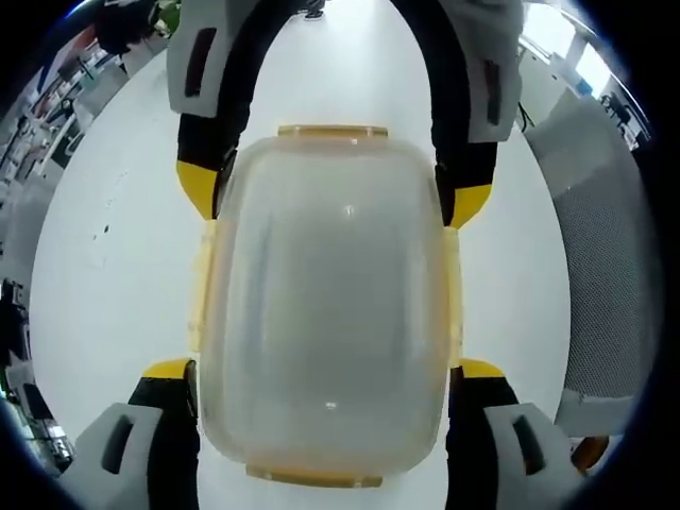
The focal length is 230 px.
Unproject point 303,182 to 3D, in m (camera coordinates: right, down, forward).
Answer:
(-0.020, -0.053, 0.152)

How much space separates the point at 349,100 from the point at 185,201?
21.4 centimetres

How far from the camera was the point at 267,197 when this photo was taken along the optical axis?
149 mm

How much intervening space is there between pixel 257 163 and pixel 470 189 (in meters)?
0.146

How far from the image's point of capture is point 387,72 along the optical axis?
24.3 cm

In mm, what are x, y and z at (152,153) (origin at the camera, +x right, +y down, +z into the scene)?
(-253, -146, 215)

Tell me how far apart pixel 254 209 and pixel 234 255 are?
1.35 inches

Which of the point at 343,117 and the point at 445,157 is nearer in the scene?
the point at 445,157

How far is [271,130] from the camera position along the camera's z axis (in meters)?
0.206

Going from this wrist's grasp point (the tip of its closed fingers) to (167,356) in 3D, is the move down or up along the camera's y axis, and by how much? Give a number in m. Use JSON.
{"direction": "down", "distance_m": 0.037}

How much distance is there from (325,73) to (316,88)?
0.157 feet

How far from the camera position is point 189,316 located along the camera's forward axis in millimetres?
156

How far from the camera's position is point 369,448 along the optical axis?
106mm

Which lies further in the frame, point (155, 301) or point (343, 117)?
point (343, 117)

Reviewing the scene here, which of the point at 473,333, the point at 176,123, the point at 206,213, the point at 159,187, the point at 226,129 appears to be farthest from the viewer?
the point at 176,123

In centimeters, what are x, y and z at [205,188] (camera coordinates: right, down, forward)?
(-6.2, -3.4, 9.5)

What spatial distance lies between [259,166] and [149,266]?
14.9 cm

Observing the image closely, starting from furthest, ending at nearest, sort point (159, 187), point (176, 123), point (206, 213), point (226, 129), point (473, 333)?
point (176, 123), point (159, 187), point (473, 333), point (206, 213), point (226, 129)

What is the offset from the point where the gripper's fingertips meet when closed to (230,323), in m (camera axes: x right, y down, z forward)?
(-0.062, -0.008, 0.004)

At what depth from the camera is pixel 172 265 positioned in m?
0.168

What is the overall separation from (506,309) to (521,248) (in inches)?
2.64

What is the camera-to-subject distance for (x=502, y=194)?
0.181 m

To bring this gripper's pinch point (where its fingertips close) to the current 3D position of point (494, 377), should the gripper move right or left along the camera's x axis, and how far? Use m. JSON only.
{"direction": "right", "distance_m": 0.078}

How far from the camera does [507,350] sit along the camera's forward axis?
139 mm

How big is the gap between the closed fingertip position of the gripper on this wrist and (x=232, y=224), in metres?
0.100

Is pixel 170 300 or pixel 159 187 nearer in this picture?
pixel 170 300

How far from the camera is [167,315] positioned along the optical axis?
15.6cm
